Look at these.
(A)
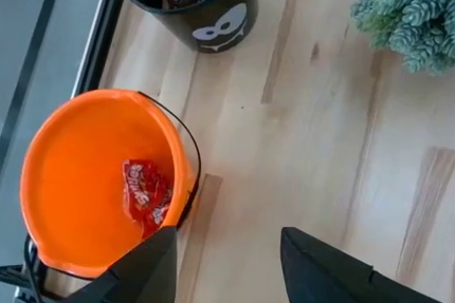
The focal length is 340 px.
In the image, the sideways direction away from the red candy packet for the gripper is right.
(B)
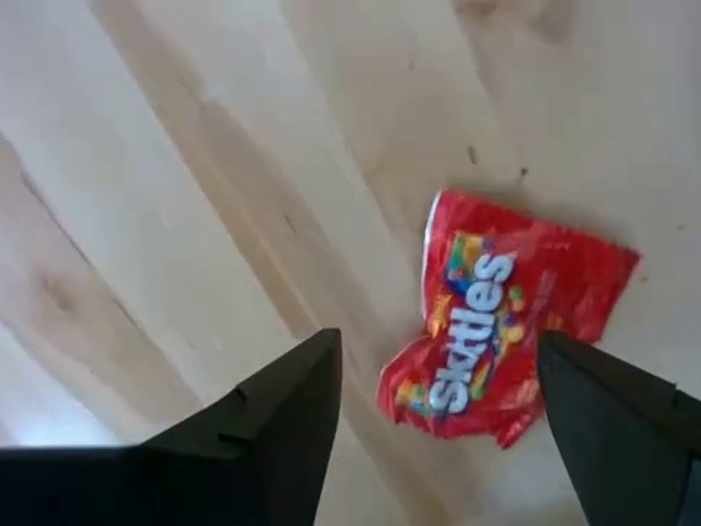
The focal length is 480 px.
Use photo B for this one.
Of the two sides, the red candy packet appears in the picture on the right.
